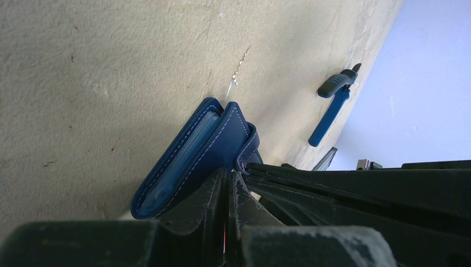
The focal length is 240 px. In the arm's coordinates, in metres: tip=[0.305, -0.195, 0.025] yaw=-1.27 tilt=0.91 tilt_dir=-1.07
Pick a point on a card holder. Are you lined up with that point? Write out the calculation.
Card holder: at (216, 141)
Spot straight below the gripper: (203, 159)
Offset right in the image ≈ -0.001 m
Offset up in the image ≈ 0.024 m
Image right, in the arm's axes = (cos(yaw), sin(yaw)) = (cos(-1.27), sin(-1.27)) = (0.296, -0.955)
Image up, in the arm's axes = (-sin(yaw), cos(yaw)) = (0.955, 0.296)
Move = offset right * image right + offset up * image up = -0.001 * (0.296, -0.955) + 0.024 * (0.955, 0.296) = (0.023, 0.008) m
Goal = tip + move = (0.305, -0.195) + (0.023, 0.008) = (0.328, -0.187) m
Distance to move = sqrt(0.023^2 + 0.008^2) = 0.024 m
Lined up (within 0.02 m)? 0.024 >= 0.02, so no
